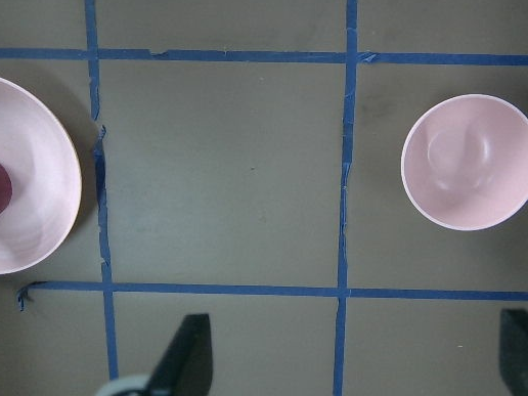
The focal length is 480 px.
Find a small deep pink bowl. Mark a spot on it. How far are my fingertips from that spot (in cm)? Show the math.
Where the fingertips would meet: pixel (352, 323), depth ≈ 16.0 cm
Small deep pink bowl: pixel (471, 155), depth ≈ 45.5 cm
Forward = object depth - fingertip depth = 45.5 - 16.0 = 29.5 cm
Right of the fingertips ≈ 13.6 cm
Down from the fingertips ≈ -5.5 cm
Total distance = √(forward² + right² + down²) = √(29.5² + 13.6² + (-5.5)²) = 32.9 cm
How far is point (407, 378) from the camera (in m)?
0.506
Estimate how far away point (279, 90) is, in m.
0.448
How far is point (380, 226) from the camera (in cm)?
47.4
